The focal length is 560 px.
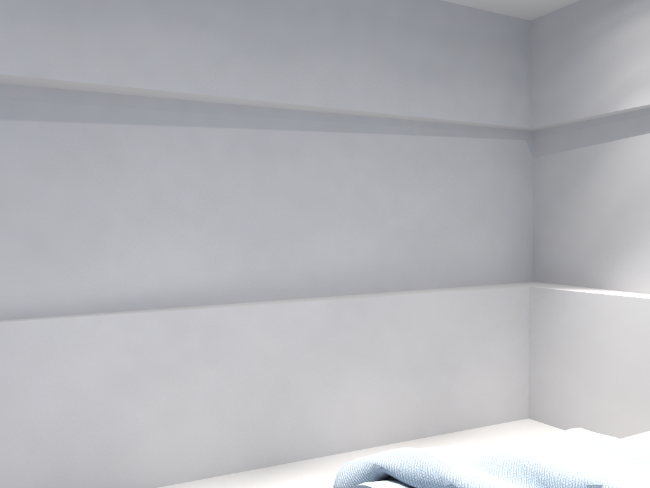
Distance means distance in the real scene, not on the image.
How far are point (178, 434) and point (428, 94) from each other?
247 centimetres

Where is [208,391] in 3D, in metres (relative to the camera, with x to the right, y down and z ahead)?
(-0.61, 0.78, 2.96)

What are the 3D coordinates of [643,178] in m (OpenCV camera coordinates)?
(1.90, -0.39, 3.35)

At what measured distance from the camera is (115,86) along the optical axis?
8.79 ft

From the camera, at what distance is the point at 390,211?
357 centimetres

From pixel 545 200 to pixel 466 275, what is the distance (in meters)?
0.81

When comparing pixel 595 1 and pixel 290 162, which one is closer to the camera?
pixel 290 162

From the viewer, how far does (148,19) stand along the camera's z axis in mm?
2738

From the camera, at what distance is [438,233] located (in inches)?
147

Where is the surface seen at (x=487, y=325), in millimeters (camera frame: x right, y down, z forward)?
(1065, 529, 3682)

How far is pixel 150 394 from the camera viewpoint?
2848 mm

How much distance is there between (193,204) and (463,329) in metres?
1.86

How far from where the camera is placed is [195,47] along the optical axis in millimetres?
2847

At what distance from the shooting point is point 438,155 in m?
3.73

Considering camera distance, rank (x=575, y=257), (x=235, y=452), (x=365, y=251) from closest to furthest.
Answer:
1. (x=235, y=452)
2. (x=365, y=251)
3. (x=575, y=257)

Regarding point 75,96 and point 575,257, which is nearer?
point 75,96

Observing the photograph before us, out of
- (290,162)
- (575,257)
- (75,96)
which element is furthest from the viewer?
(575,257)

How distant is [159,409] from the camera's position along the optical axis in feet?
9.41

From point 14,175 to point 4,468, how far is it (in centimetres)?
136

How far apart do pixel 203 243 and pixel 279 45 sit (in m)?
1.15

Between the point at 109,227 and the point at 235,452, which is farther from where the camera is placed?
the point at 235,452

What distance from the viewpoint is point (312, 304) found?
10.5 feet

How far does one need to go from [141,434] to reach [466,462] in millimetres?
1650
